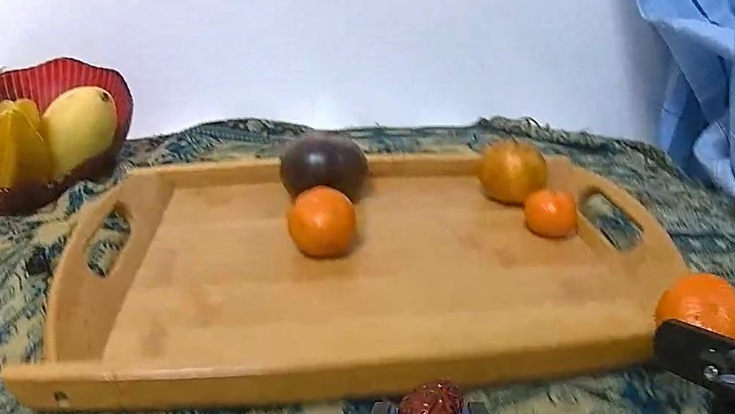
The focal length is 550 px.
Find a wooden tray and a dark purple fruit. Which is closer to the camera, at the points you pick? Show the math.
Wooden tray: pixel (210, 312), depth ~ 28.0 cm
Dark purple fruit: pixel (316, 158), depth ~ 37.7 cm
Compare the depths: 28.0 < 37.7
Closer to the camera: wooden tray
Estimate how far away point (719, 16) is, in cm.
62.8
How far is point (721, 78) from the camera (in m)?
0.705
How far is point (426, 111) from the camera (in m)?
0.748
